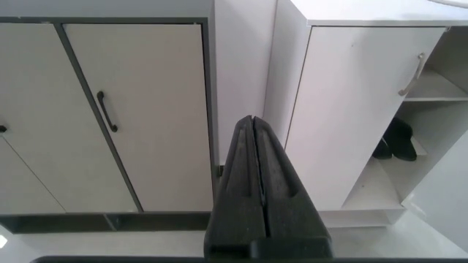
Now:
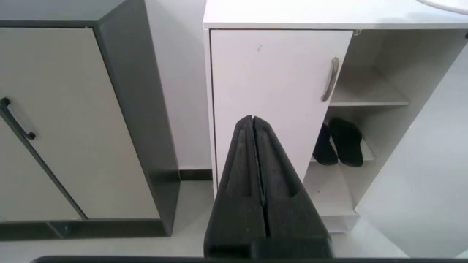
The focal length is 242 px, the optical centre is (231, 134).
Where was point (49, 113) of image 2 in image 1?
[137, 107]
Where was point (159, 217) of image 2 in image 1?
[212, 210]
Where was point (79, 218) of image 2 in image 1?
[136, 210]
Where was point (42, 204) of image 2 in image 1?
[104, 196]
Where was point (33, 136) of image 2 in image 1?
[116, 128]
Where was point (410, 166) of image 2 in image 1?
out of view
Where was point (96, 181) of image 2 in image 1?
[163, 174]
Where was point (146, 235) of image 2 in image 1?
[194, 228]
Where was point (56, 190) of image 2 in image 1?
[122, 182]
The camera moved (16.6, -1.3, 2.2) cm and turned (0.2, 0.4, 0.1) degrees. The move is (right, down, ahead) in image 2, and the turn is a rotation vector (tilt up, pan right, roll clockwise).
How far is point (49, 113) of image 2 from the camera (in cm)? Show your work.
Match in image 1: (137, 107)
Lens distortion: small
Corrected for the turn = (137, 107) rotated by (-0.2, -0.4, -0.1) degrees = (135, 108)
Disparity in x = 135 - 49 = 86 px
Pixels from centre = 135 - 231 = -96 px
Depth = (focal length · move right - pixels from centre · move ahead) / disparity = (242 · 16.6 - (-96) · 2.2) / 86 = (4017.2 - (-211.2)) / 86 = 4228.4 / 86 = 49.2 cm
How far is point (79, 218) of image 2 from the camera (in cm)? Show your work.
Match in image 1: (136, 210)
Lens distortion: small
Corrected for the turn = (136, 210) rotated by (-0.2, -0.4, -0.1) degrees = (134, 211)
Disparity in x = 134 - 79 = 55 px
Pixels from centre = 134 - 231 = -97 px
Depth = (focal length · move right - pixels from centre · move ahead) / disparity = (242 · 16.6 - (-97) · 2.2) / 55 = (4017.2 - (-213.4)) / 55 = 4230.6 / 55 = 76.9 cm
